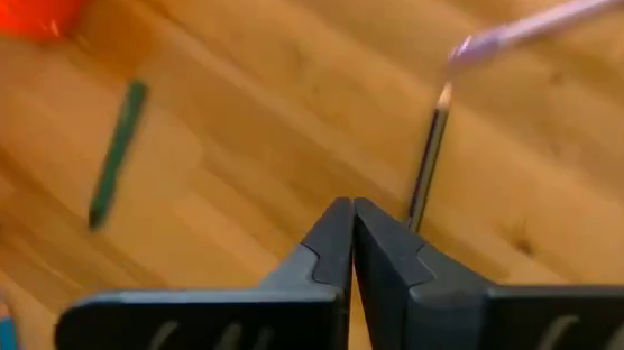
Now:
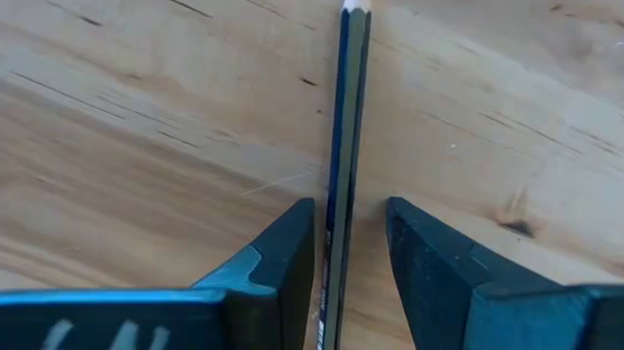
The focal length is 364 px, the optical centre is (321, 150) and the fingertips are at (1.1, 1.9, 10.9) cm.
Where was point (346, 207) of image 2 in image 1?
[422, 213]
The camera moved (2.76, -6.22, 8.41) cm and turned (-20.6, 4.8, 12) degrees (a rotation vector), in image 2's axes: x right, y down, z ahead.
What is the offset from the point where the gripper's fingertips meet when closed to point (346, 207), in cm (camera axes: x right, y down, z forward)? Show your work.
In image 1: (422, 213)
Lens distortion: small
With the camera's turn undone = (422, 213) rotated by (20.6, -4.8, -12) degrees = (388, 62)
Shift in y = 62 − 207 = -145 px
Pixels from centre = 62 − 150 = -88 px
Depth = (focal length × move down − pixels from centre × move ahead) ÷ shift = (364 × (-6.22) − (-88) × 8.41) ÷ (-145) = (-2264.08 − (-740.08)) ÷ (-145) = -1524 ÷ (-145) = 10.5 cm
Right of the camera = (x − centre x) × depth ÷ focal length = (346 − 321) × 10.5 ÷ 364 = 0.7 cm
Down from the camera = (y − centre y) × depth ÷ focal length = (207 − 150) × 10.5 ÷ 364 = 1.6 cm
From the fingertips = (right, down, depth) − fingertips = (0.7, 1.6, 10.5) − (1.1, 1.9, 10.9) = (-0.4, -0.3, -0.4) cm
Between the fingers? yes
